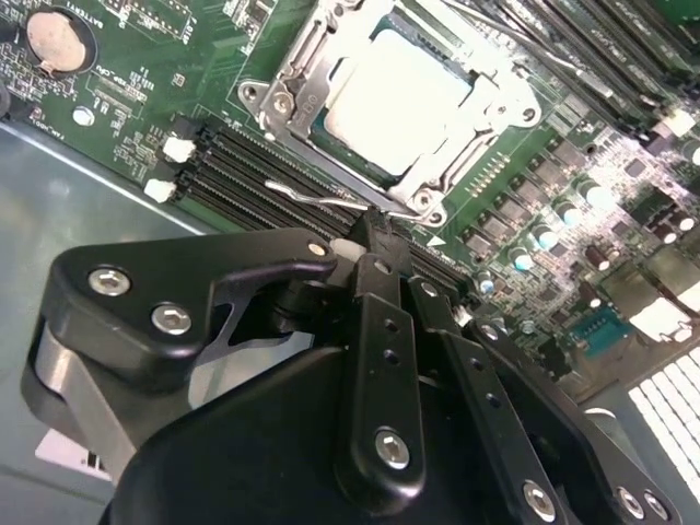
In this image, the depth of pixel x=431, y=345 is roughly 10 cm.
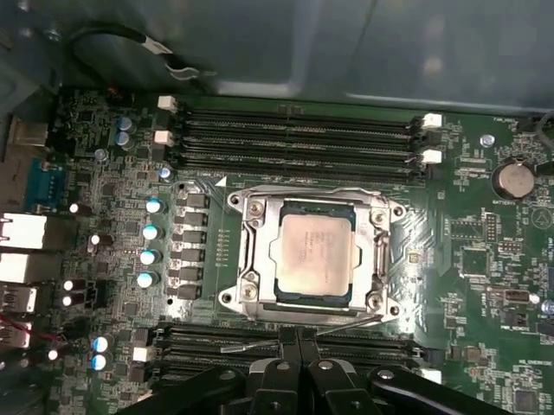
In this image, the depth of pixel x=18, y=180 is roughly 18 cm.
